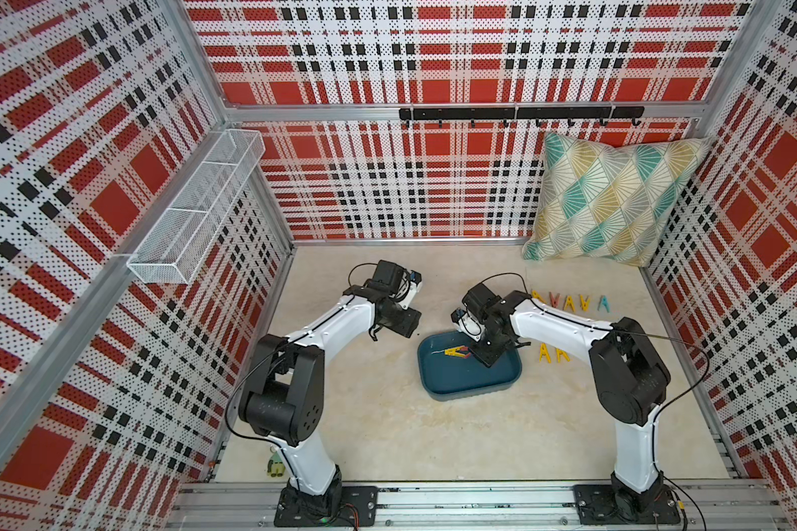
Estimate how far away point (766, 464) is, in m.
0.78
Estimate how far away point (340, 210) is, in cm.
121.2
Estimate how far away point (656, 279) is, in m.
1.18
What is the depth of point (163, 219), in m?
0.69
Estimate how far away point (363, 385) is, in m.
0.92
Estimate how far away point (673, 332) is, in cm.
107.1
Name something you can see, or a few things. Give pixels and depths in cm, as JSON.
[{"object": "teal plastic storage tray", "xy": [445, 373], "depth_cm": 94.7}, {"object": "yellow clothespin eleventh", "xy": [545, 354], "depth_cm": 96.7}, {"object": "white wire mesh shelf", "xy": [172, 250], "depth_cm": 70.0}, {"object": "patterned green yellow pillow", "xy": [595, 200], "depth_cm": 95.7}, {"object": "aluminium base rail", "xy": [484, 525], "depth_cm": 74.1}, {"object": "black hook rail", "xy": [562, 114], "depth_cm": 92.3}]
